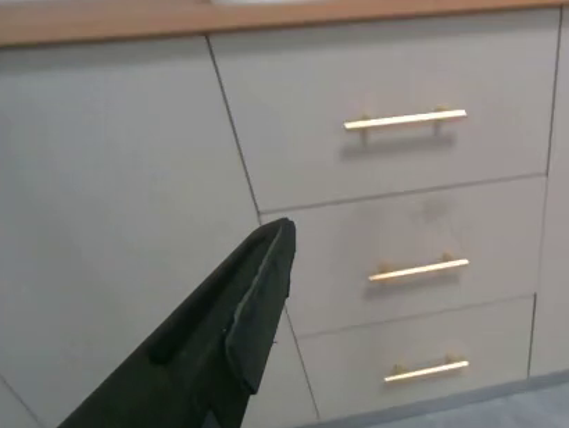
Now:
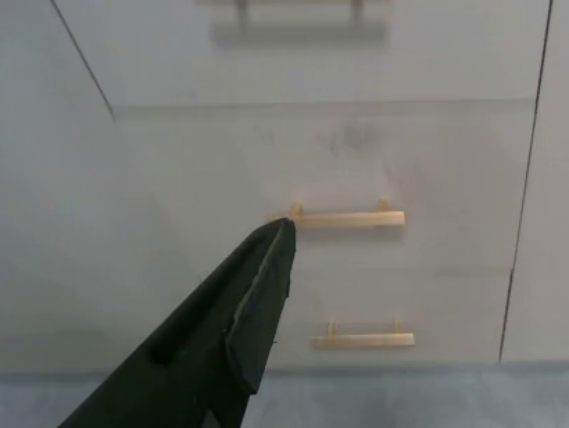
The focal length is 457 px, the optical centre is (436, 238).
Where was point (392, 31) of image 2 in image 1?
[459, 139]
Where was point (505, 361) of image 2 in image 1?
[533, 377]
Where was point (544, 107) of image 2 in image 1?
[551, 175]
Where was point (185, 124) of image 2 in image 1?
[313, 217]
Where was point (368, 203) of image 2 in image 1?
[435, 258]
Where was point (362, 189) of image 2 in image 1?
[432, 248]
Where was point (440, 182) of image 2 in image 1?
[486, 235]
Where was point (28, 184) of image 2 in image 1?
[179, 281]
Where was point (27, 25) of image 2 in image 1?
[218, 164]
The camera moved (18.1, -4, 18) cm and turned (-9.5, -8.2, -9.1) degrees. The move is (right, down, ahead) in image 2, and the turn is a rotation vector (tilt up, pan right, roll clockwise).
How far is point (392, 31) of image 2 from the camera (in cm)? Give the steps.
Same point in image 1: (459, 139)
Lens distortion: small
With the camera's turn undone = (459, 139) rotated by (9.5, 8.2, 9.1) degrees = (551, 64)
Disparity in x = 551 − 392 = 159 px
Pixels from centre = 551 − 436 = 115 px
Depth = (focal length × move right − pixels from centre × move ahead) ÷ disparity = (457 × 18.1 − 115 × 18) ÷ 159 = (8271.7 − 2070) ÷ 159 = 6201.7 ÷ 159 = 39.0 cm
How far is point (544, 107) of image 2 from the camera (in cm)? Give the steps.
Same point in image 1: (551, 175)
Lens distortion: small
With the camera's turn undone = (551, 175) rotated by (9.5, 8.2, 9.1) degrees = (645, 117)
Disparity in x = 645 − 544 = 101 px
Pixels from centre = 645 − 436 = 209 px
Depth = (focal length × move right − pixels from centre × move ahead) ÷ disparity = (457 × 18.1 − 209 × 18) ÷ 101 = (8271.7 − 3762) ÷ 101 = 4509.7 ÷ 101 = 44.7 cm
